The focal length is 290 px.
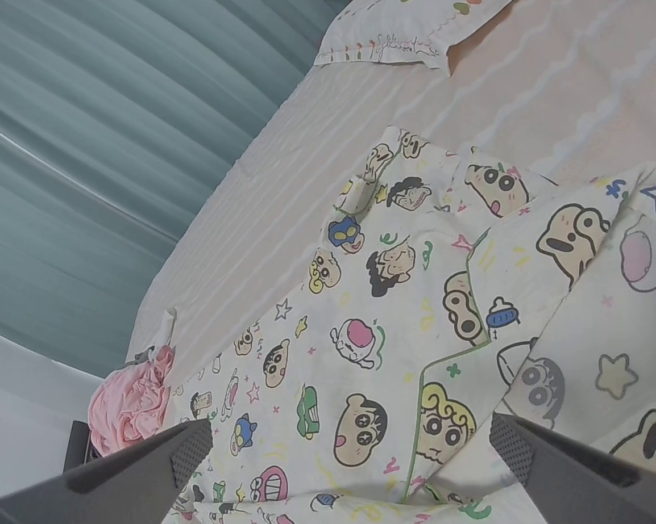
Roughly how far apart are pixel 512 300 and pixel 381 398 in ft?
0.371

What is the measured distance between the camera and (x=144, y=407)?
52.0cm

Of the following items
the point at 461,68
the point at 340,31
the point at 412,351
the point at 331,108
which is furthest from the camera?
the point at 340,31

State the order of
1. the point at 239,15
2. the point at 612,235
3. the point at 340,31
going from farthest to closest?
the point at 239,15 > the point at 340,31 > the point at 612,235

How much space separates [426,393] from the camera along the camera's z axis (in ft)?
0.507

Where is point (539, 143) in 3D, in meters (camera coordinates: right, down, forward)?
(0.164, -0.095, 0.189)

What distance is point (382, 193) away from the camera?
302mm

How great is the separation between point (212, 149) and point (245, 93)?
32.1 centimetres

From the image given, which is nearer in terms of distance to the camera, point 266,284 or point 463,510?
point 463,510

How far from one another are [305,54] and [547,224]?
1546mm

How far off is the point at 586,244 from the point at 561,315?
4.1 centimetres

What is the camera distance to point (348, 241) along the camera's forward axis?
0.299m

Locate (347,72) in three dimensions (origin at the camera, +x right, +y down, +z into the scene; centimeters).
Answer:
(4.2, -44.9, 62.8)

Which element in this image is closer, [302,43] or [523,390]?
[523,390]

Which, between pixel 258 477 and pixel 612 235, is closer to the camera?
pixel 612 235

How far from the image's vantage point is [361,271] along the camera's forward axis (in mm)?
271

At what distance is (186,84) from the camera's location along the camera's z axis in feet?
3.933

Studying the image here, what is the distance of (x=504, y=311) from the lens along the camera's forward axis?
15.0cm

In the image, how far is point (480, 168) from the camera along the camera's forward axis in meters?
0.187

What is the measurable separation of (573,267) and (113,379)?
854 millimetres

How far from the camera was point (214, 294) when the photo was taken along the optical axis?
0.569 m

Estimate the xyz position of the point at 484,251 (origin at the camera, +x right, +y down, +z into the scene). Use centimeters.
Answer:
(9.8, -0.7, 17.0)

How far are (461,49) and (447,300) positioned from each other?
0.372 meters
